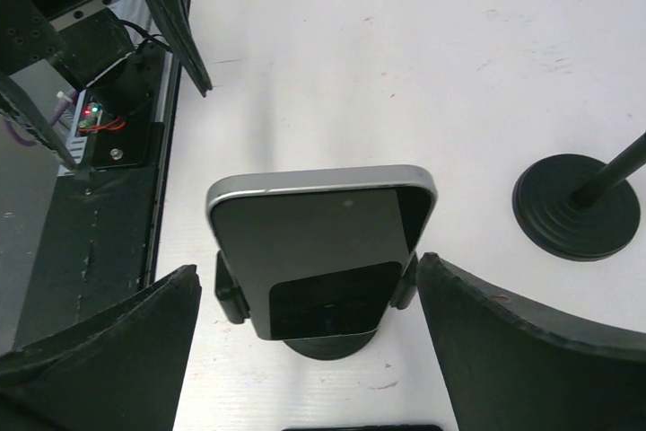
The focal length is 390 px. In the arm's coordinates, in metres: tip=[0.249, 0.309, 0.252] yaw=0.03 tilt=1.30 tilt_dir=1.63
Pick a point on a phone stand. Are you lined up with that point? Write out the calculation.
Phone stand: at (334, 347)
Where the gripper would land if it went straight down: (297, 263)
Offset right in the image: about 0.011 m
Offset up in the image: about -0.011 m
Image right, in the arm's axes = (cos(yaw), sin(yaw)) = (cos(0.03), sin(0.03)) = (1.000, 0.030)
Image up, in the arm's axes = (-sin(yaw), cos(yaw)) = (-0.030, 1.000)
Move = offset right * image right + offset up * image up = 0.011 * (1.000, 0.030) + (-0.011) * (-0.030, 1.000) = (0.011, -0.011) m
Target = tip + move = (0.249, 0.309) + (0.011, -0.011) = (0.260, 0.298) m
Distance to move = sqrt(0.011^2 + (-0.011)^2) = 0.016 m
Lined up (within 0.02 m)? 0.016 < 0.02, so yes
